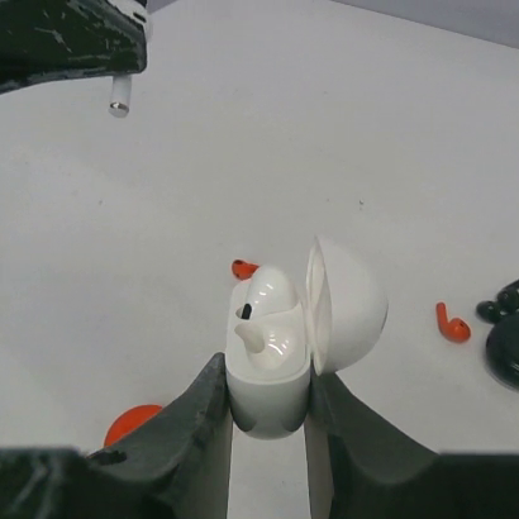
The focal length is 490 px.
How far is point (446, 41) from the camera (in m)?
0.551
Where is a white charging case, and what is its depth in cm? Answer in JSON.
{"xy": [328, 329], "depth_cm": 10.8}
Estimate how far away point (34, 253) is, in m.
0.421
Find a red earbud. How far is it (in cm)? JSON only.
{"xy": [455, 329], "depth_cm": 31.6}
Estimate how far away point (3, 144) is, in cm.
53.4
